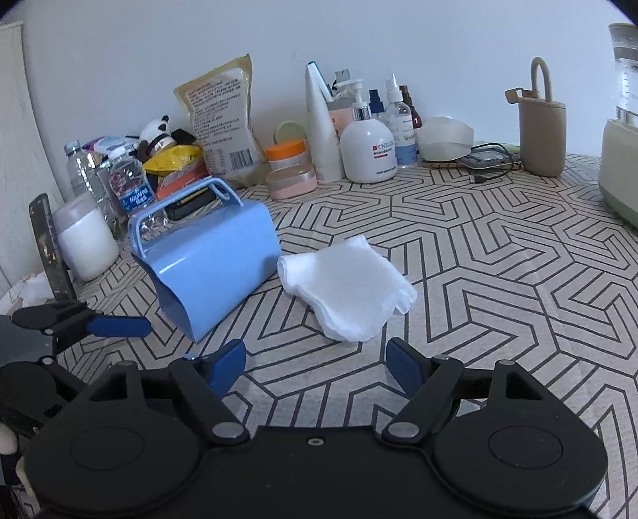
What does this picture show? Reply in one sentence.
A black robot gripper with blue tips faces a table with a geometric-patterned covering, where a folded white cloth and a blue holder sit in front of a row of bottles, jars and packets along the wall.
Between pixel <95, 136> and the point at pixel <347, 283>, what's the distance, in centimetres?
91.5 centimeters
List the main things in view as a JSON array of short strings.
["black gripper with blue tips", "folded white cloth", "blue holder with a handle", "white pump bottle", "white tube", "jar with an orange lid", "clear plastic bottles", "beige packet with a printed label", "white bowl", "beige cup with a loop on top", "patterned table covering"]
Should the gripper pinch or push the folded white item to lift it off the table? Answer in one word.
Pinch
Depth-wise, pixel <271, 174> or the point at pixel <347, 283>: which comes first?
the point at pixel <347, 283>
